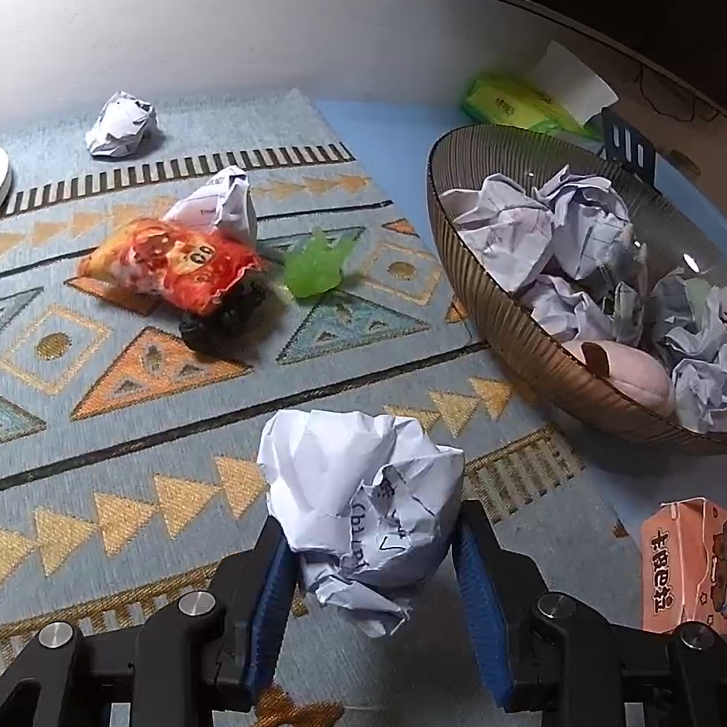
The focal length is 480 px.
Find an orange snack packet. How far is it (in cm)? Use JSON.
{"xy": [174, 265], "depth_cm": 19.3}
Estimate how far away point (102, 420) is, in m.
0.184
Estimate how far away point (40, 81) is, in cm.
25.8
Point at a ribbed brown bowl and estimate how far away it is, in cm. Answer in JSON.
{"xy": [504, 328], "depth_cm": 19.9}
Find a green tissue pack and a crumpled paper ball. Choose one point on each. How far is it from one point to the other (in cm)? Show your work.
Green tissue pack: pixel (508, 103), depth ≈ 42.6 cm
Crumpled paper ball: pixel (364, 493), depth ≈ 9.9 cm
Gap across the image ≈ 34.8 cm
Depth gap = 42.6 - 9.9 = 32.7 cm
Total distance = √(gap across the image² + depth gap²) = √(34.8² + 32.7²) = 47.8 cm
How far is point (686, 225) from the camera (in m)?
0.319
